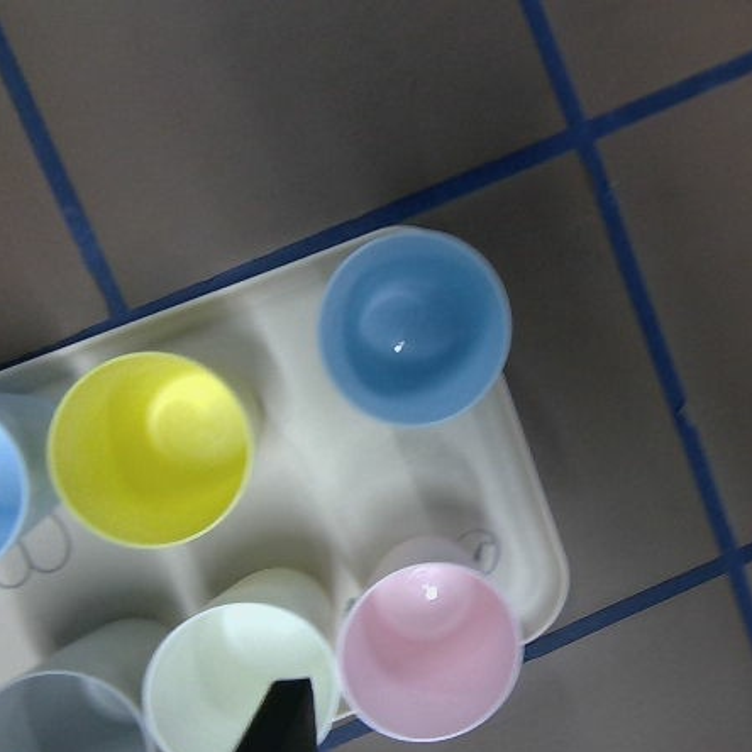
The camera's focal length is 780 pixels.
If the gripper were to line up with the cup @ x=56, y=744, would it shift left or right?

left

The cup @ x=56, y=744 relative to the end effector axis, up/down, as seen from the wrist camera?

11.3 cm down

How far ahead of the fingertips, in the direction they point, is the cup @ x=56, y=744?

18.1 cm

